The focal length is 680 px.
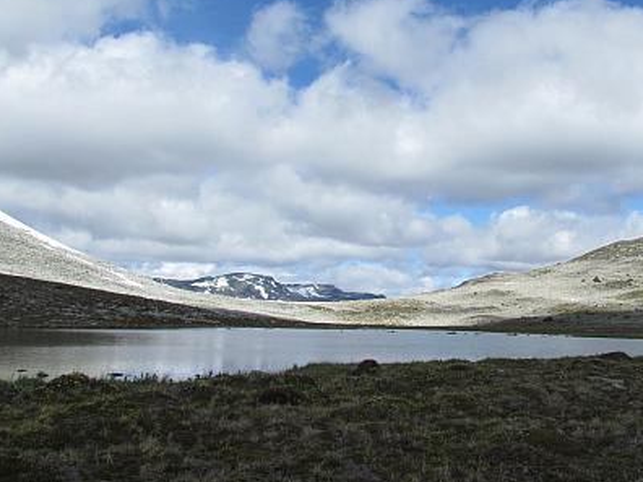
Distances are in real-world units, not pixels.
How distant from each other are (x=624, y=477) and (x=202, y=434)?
13161 millimetres

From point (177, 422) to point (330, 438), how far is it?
17.6 feet

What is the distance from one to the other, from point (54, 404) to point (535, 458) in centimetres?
1727

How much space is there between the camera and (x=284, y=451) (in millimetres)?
21191

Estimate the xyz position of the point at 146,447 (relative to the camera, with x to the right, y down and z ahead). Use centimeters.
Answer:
(-513, 611, 2086)

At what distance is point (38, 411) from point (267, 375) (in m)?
12.5

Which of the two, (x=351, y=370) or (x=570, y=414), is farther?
(x=351, y=370)

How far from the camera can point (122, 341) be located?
75.3m

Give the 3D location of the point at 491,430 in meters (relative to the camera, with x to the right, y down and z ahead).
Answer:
(6.01, 6.70, 23.77)

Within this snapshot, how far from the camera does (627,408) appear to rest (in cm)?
2852

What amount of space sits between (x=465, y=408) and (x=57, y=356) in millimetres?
37685

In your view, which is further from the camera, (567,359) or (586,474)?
(567,359)

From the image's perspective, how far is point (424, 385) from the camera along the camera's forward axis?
33569 millimetres

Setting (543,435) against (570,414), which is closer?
(543,435)

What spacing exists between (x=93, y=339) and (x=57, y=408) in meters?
54.3

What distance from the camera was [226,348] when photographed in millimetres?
72205

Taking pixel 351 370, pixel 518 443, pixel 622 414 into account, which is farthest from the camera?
pixel 351 370

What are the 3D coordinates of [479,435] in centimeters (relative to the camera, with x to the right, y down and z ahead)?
(549, 672, 2328)

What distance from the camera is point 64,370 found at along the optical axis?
44379 mm

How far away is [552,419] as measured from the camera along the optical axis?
85.6ft

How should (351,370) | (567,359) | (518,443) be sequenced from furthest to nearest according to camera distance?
(567,359), (351,370), (518,443)

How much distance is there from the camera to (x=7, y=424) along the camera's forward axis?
74.2ft

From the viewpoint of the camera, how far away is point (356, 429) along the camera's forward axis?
23.7 meters
